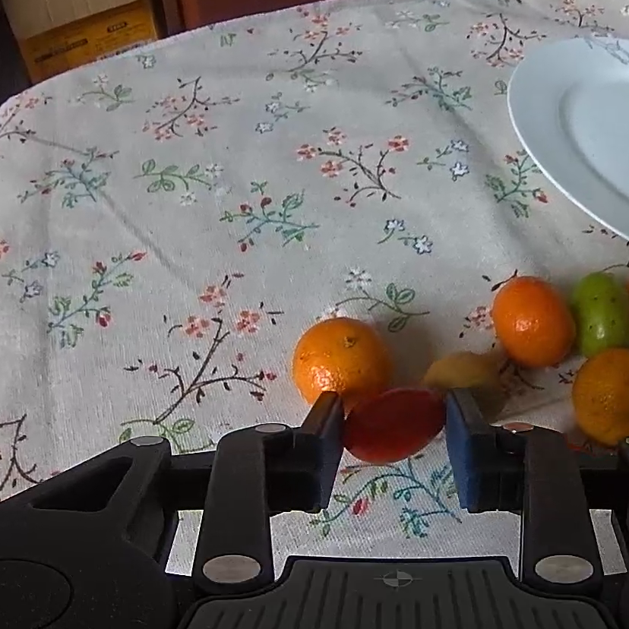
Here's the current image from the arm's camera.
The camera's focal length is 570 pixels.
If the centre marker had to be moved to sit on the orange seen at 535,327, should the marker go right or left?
right
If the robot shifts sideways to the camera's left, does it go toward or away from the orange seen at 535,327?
away from
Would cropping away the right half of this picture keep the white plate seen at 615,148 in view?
no
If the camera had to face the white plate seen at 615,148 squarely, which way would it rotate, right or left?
right
